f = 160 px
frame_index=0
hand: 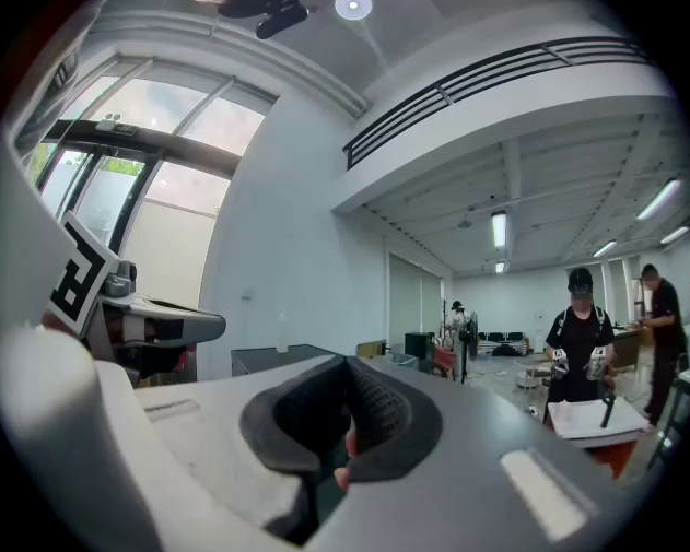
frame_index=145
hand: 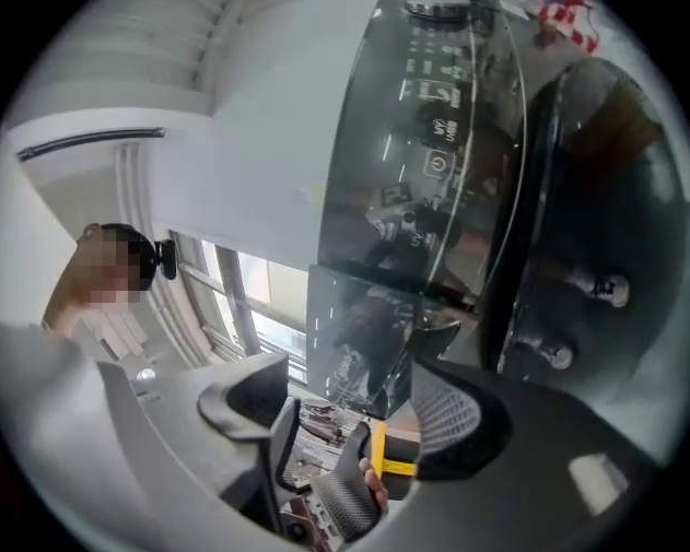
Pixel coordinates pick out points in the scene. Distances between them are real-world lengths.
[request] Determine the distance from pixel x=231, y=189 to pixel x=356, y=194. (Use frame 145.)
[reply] 1.44 m
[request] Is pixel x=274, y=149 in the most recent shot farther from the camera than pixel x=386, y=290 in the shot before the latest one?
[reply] no
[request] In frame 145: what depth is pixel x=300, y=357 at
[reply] 2.25 m
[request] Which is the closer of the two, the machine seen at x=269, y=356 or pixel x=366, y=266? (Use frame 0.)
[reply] the machine seen at x=269, y=356
